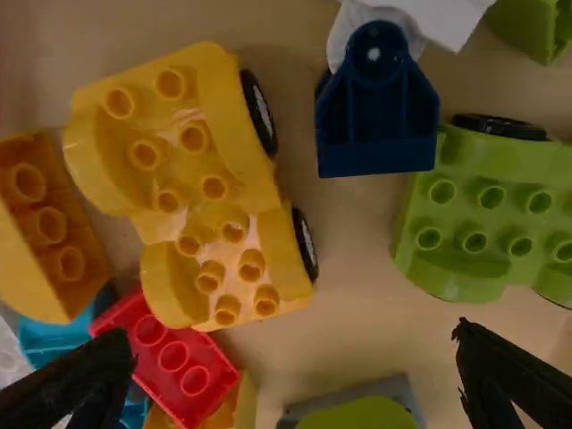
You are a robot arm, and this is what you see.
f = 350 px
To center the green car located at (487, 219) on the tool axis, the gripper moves 6 cm to the right and 2 cm up.
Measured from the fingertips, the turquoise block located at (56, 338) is 11 cm away.
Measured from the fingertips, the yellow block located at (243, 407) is 9 cm away.
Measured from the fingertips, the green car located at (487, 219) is 8 cm away.
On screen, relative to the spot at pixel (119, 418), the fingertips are higher.
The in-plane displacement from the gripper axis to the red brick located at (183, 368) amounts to 5 cm to the left and 5 cm down.
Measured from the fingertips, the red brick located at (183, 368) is 8 cm away.
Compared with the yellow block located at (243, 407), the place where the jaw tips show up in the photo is higher.
